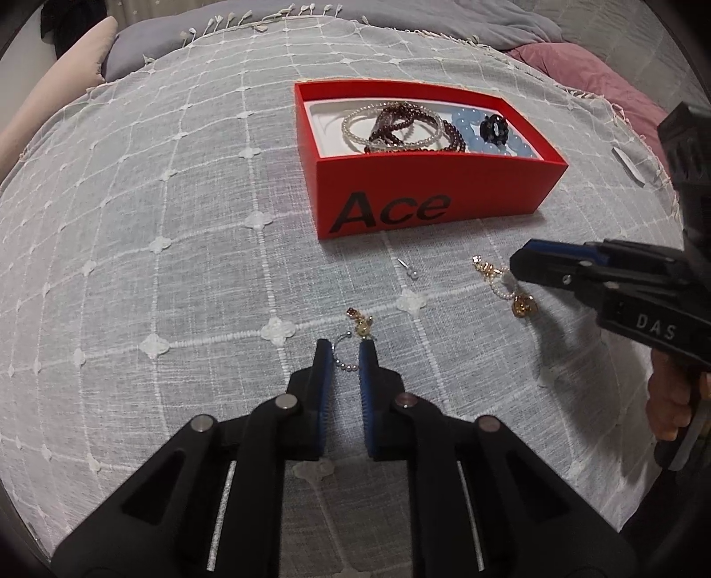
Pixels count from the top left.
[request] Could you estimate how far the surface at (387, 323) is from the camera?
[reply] around 137 millimeters
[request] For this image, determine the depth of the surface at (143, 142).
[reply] around 204 millimeters
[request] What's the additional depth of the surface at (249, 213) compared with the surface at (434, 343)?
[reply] around 30 millimeters
